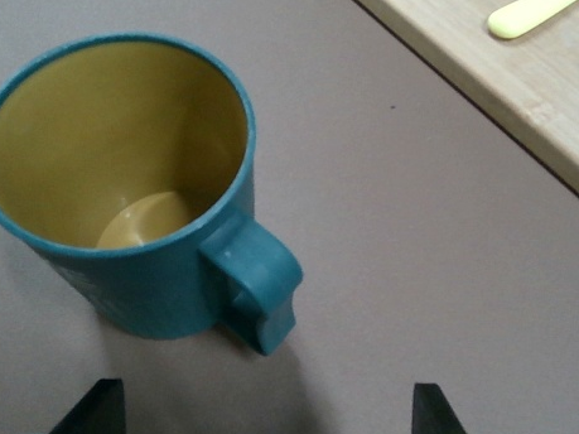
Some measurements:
what is distance of pixel [424, 312] to the camera
Tell me briefly.
Somewhere near 22.3 cm.
depth check: pixel [226, 28] vs pixel [405, 351], which is farther
Answer in a sentence.
Pixel [226, 28] lies farther out.
Quick one: depth of pixel [524, 279]? Tell me briefly.
Around 23.2 cm.
Camera distance of pixel [281, 290]? Answer in a sentence.
It's about 14.3 cm away.
depth from camera for pixel [163, 345]
Tell me briefly.
Somewhere near 21.3 cm.
Any idea how far pixel [226, 28] is from pixel [424, 312]? Tell me briefly.
Roughly 21.0 cm in a straight line.
